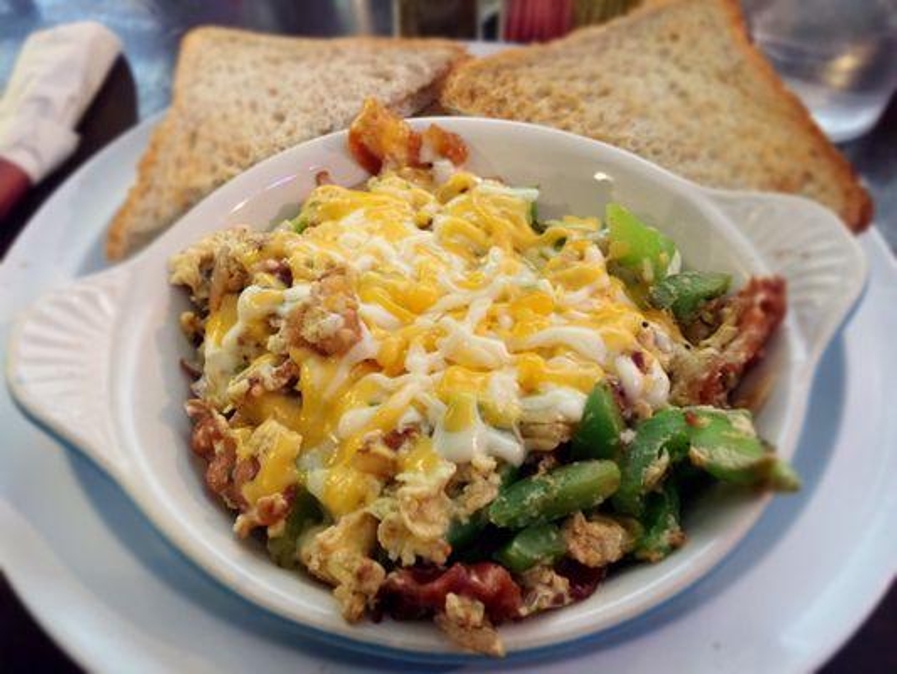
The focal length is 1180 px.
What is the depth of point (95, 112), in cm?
34.6
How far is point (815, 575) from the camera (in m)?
0.24
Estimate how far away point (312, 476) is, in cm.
23.0
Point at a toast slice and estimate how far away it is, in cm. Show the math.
Position in the image: (265, 112)
Edges: (113, 219), (456, 44)
Span in pixels = √((456 - 113)² + (219 - 44)²) = 385 px
True span ≈ 9.8 cm
Depth = focal length × true span / span in pixels = 1180 × 9.8 / 385 = 30.0 cm
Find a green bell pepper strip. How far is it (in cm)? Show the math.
Position in the image: (554, 494)
Edges: (490, 516), (618, 472)
Span in pixels = √((618 - 490)² + (516 - 472)²) = 135 px
True span ≈ 2.6 cm
Depth = focal length × true span / span in pixels = 1180 × 2.6 / 135 = 22.7 cm
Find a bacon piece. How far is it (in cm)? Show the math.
Position in the image: (451, 580)
Edges: (381, 592), (519, 588)
Span in pixels = √((519 - 381)² + (592 - 588)²) = 138 px
True span ≈ 2.5 cm
Depth = focal length × true span / span in pixels = 1180 × 2.5 / 138 = 21.4 cm
